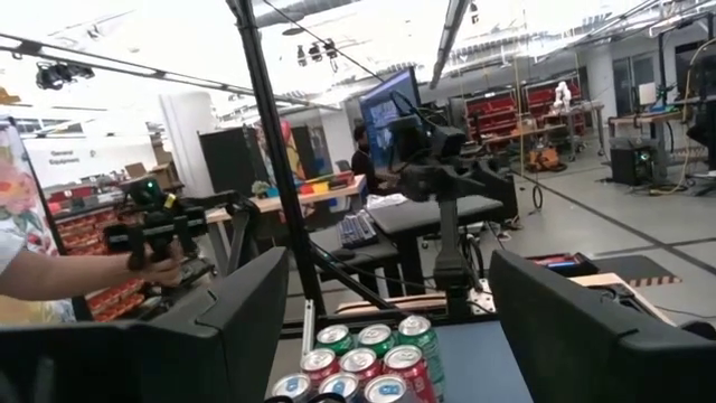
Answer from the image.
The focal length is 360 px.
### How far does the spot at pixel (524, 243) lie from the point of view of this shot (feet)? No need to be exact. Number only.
12

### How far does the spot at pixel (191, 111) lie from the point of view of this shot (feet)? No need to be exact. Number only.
14

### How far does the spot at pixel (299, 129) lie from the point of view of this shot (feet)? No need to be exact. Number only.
16

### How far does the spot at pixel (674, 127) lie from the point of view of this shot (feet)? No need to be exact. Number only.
14

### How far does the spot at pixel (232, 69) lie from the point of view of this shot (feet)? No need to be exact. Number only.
16

